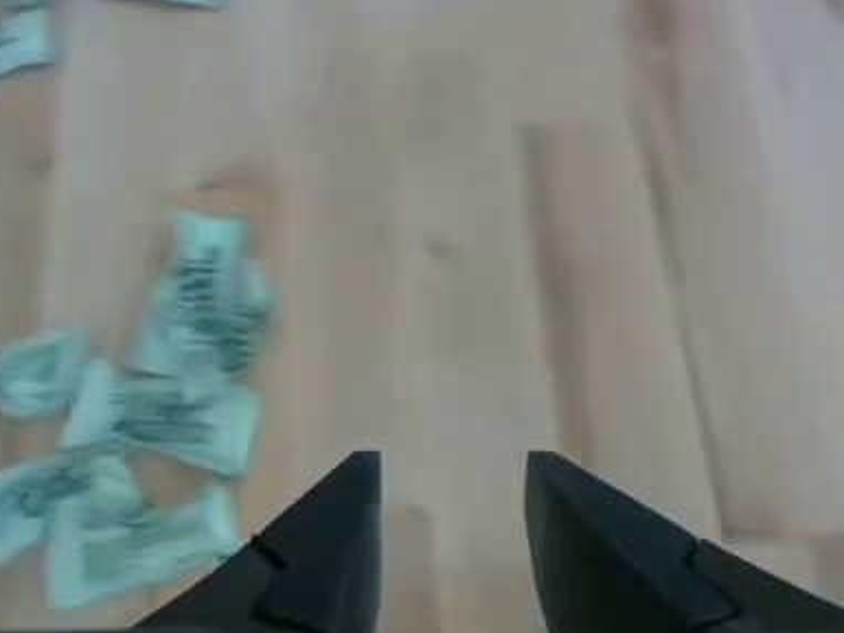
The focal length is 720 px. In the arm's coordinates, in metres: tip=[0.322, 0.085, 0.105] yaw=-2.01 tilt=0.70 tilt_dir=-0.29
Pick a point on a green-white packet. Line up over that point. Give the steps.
Green-white packet: pixel (126, 544)
Going straight down, the gripper lands at: (483, 551)
Error right in the picture ≈ -0.110 m
Error up in the picture ≈ 0.002 m
Picture right, in the arm's axes = (cos(yaw), sin(yaw)) = (cos(-2.01), sin(-2.01)) = (-0.425, -0.905)
Picture up, in the arm's axes = (-sin(yaw), cos(yaw)) = (0.905, -0.425)
Move = error right × picture right + error up × picture up = -0.110 × (-0.425, -0.905) + 0.002 × (0.905, -0.425) = (0.049, 0.099) m
Goal = tip + move = (0.322, 0.085) + (0.049, 0.099) = (0.371, 0.184) m
Distance to move = √(0.049² + 0.099²) = 0.110 m
Lined up already (within 0.02 m)? 0.110 ≥ 0.02, so no
